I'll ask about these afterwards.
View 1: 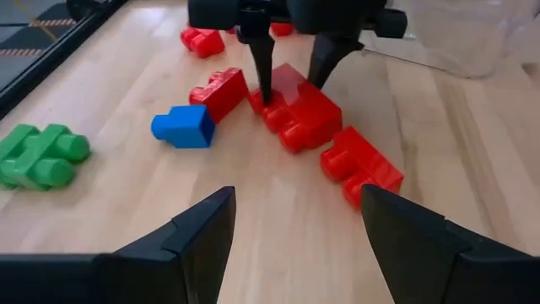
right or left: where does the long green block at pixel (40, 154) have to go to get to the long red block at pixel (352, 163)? right
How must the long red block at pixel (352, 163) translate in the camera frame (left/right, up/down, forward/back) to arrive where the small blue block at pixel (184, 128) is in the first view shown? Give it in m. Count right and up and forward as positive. [-0.149, 0.033, 0.042]
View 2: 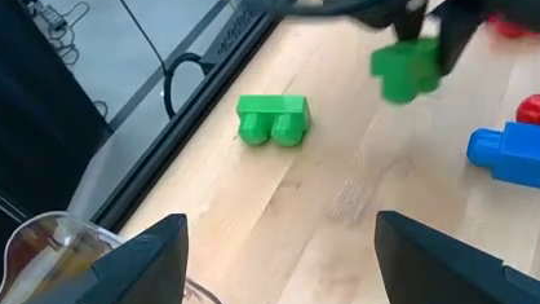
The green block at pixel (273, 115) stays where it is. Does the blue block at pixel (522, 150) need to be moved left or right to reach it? left
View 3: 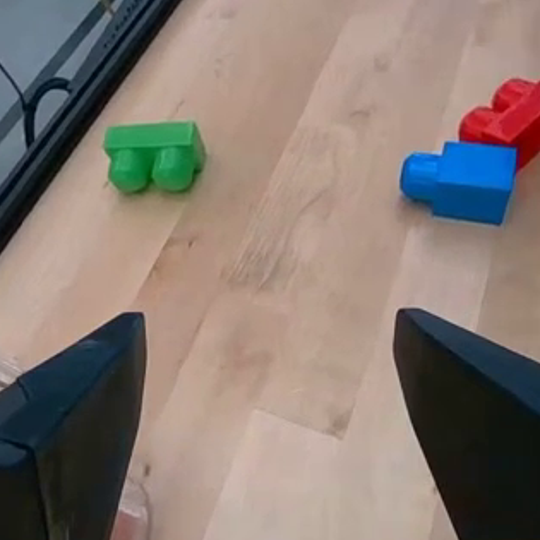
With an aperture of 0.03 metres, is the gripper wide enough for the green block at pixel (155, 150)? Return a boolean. False
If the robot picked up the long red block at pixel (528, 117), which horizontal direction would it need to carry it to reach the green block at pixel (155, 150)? left
